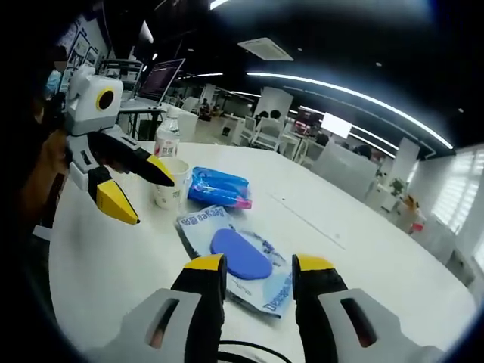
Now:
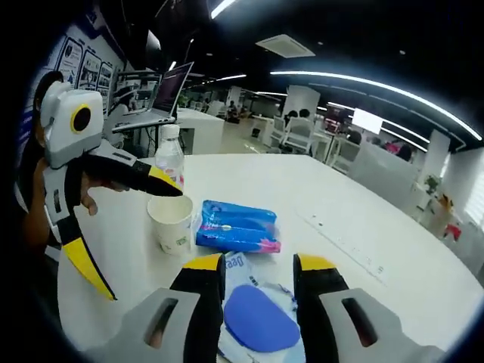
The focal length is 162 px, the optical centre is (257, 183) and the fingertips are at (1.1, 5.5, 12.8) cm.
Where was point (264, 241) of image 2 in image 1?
[239, 198]
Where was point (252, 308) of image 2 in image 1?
[233, 245]
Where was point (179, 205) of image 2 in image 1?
[178, 163]
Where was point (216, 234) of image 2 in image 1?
[204, 190]
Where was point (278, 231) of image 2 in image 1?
[249, 193]
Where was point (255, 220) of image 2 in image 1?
[233, 184]
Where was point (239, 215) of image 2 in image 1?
[220, 180]
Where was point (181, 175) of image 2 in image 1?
[176, 148]
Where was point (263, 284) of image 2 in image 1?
[240, 231]
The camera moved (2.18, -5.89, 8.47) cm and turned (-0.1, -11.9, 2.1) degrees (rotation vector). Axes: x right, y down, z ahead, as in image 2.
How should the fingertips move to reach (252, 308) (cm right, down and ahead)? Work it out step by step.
In image 1: (233, 245)
Lens distortion: too large to triangulate
Depth ≈ 15.9 cm
Right of the camera ≈ -0.5 cm
Down from the camera ≈ 15.7 cm
From the fingertips = (right, down, depth) − fingertips = (-0.5, 15.7, 15.9) − (1.1, 5.5, 12.8) = (-1.6, 10.2, 3.1) cm
Between the fingers? no
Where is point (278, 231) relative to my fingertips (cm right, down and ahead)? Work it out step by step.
In image 1: (249, 193)
Lens distortion: small
Without the rotation = (249, 193) rotated by (0.1, 11.9, -2.1) degrees = (283, 192)
Disparity in y = 192 − 231 = -39 px
Pixels from centre = 192 − 183 = 9 px
Depth = (focal length × move down − pixels from centre × move ahead) ÷ disparity = (162 × (-5.89) − 9 × 8.47) ÷ (-39) = (-954.18 − 76.23) ÷ (-39) = -1030.41 ÷ (-39) = 26.4 cm
Right of the camera ≈ 3.6 cm
Down from the camera ≈ 8.1 cm
From the fingertips = (right, down, depth) − fingertips = (3.6, 8.1, 26.4) − (1.1, 5.5, 12.8) = (2.5, 2.6, 13.6) cm
Between the fingers? no
